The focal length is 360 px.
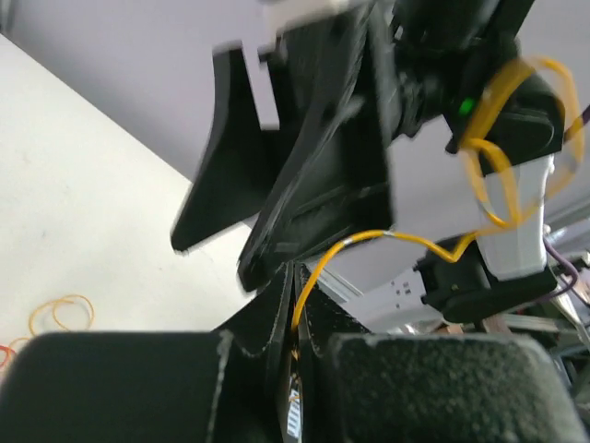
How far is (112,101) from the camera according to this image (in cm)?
74.5

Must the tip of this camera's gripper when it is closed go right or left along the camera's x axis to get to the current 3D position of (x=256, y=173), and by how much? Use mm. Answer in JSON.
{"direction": "left", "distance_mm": 24}

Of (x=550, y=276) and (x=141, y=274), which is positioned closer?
(x=550, y=276)

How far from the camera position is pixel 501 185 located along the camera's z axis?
30.0cm

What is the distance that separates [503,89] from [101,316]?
0.544 metres

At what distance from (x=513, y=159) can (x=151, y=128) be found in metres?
0.711

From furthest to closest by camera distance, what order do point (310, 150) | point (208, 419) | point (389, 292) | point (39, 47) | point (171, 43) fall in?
point (39, 47) → point (171, 43) → point (389, 292) → point (310, 150) → point (208, 419)

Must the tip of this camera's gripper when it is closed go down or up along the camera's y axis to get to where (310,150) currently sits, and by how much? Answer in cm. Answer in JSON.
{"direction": "up", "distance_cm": 5.0}

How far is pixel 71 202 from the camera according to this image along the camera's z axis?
1.871ft

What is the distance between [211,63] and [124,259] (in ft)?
1.250

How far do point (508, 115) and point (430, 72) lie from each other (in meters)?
0.062

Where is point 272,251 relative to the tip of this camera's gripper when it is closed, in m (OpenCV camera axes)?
(-0.009, -0.007, 0.007)

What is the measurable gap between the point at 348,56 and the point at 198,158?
27.11 inches

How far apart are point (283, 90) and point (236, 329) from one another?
174mm

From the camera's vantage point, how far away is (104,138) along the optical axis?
0.677m

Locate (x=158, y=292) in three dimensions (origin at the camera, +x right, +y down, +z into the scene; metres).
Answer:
(-0.228, 0.106, 0.589)

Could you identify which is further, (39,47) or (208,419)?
(39,47)

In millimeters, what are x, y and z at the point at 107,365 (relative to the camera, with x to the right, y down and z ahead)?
(-17, 12, 31)

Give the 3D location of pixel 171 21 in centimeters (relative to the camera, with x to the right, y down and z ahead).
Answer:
(-22.2, -35.9, 62.7)

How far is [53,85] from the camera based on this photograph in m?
0.662

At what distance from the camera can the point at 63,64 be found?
71.3 centimetres

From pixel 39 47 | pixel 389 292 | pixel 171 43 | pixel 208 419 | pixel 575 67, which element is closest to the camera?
pixel 208 419

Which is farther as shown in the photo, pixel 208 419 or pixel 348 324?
pixel 348 324

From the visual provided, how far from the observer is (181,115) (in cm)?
73.6

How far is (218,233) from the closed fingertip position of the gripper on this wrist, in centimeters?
8.0

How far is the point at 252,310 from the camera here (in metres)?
0.093

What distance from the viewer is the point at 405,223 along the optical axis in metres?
0.790
